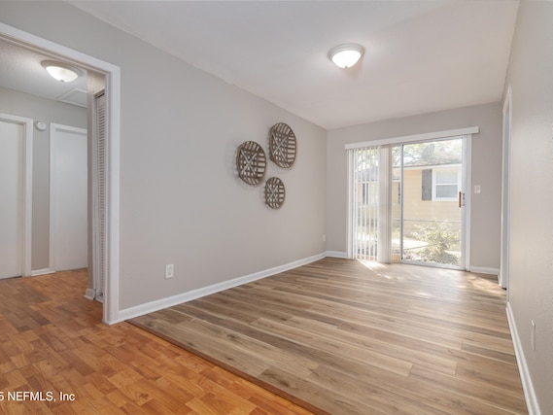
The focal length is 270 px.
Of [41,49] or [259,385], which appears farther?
[41,49]

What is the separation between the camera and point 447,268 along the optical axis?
4.11 m

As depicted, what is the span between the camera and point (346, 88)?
3.41 m

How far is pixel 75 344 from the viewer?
1933mm

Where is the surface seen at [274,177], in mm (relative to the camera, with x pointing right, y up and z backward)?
(-25, 429, -3903)

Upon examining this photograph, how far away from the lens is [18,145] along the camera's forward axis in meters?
3.75

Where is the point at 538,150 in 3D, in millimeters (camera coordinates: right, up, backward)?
(1241, 272, -1284)

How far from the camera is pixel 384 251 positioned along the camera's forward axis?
459 centimetres

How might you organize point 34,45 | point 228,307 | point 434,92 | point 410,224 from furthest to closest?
point 410,224 > point 434,92 > point 228,307 > point 34,45

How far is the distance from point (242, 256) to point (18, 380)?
7.17ft

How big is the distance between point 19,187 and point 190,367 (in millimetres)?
3804

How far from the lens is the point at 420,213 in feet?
17.4

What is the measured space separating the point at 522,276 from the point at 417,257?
329 centimetres

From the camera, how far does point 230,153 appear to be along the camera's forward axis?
3.28m

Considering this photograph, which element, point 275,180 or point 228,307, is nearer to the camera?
point 228,307

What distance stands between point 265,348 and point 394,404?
0.84 metres

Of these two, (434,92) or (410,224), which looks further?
(410,224)

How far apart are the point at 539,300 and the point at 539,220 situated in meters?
0.36

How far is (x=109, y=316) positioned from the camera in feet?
7.36

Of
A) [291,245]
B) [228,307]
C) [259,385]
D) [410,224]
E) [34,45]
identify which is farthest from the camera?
[410,224]

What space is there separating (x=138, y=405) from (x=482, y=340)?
222 cm

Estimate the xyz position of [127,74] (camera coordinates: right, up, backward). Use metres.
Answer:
(-1.26, 1.13, -2.35)

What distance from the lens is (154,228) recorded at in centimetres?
254
